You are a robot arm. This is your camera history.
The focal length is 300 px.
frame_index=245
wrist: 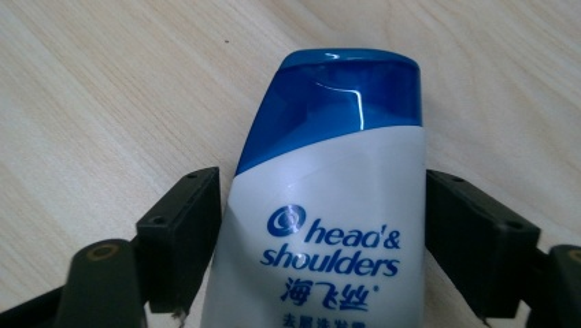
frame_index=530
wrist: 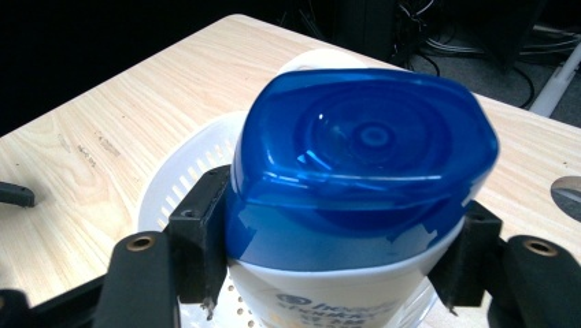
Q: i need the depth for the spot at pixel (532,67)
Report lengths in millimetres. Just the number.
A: 1257
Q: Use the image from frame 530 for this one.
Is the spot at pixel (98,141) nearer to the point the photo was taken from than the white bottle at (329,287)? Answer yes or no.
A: no
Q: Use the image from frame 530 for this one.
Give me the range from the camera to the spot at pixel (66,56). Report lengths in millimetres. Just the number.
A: 623
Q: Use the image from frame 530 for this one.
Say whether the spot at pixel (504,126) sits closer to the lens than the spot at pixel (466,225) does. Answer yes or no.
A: no
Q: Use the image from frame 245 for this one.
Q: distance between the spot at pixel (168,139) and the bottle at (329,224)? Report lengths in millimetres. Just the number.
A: 72
